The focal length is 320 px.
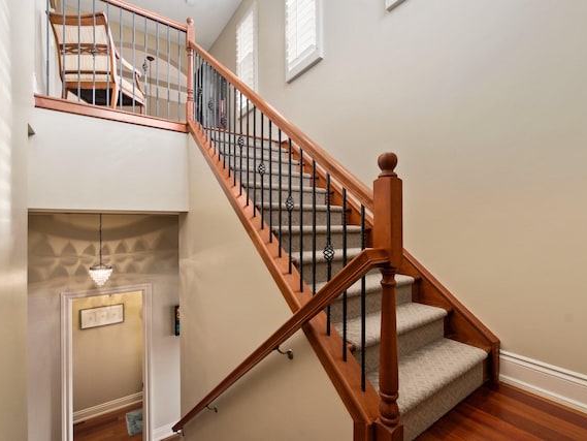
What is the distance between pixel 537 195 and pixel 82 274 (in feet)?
13.9

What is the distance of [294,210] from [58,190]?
174 cm

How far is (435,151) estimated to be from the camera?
2066 mm

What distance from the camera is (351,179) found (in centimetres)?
126

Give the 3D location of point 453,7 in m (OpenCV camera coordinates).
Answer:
(1.00, -1.33, 1.98)

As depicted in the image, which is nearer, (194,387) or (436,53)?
(436,53)

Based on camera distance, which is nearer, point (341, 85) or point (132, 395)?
point (341, 85)

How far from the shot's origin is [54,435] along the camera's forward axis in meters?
3.54

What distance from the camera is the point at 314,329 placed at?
1.43 meters

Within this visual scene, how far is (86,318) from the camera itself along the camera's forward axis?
16.9 feet

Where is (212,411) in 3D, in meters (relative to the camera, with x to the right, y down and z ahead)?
(-0.61, 1.44, 2.43)

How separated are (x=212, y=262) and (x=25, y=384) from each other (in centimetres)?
129

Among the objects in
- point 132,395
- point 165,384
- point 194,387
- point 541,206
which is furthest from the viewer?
point 132,395

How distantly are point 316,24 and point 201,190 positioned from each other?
1927 millimetres

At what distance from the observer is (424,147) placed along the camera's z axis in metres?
2.14

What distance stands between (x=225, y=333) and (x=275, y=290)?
786 mm

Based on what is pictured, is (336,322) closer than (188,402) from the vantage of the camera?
Yes

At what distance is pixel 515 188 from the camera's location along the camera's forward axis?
169 centimetres

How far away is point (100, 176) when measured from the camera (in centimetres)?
254

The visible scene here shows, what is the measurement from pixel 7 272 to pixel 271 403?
146cm

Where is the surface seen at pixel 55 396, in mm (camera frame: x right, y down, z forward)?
(-2591, 1909, 3551)

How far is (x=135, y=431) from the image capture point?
4714mm

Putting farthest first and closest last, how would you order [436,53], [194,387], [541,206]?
1. [194,387]
2. [436,53]
3. [541,206]
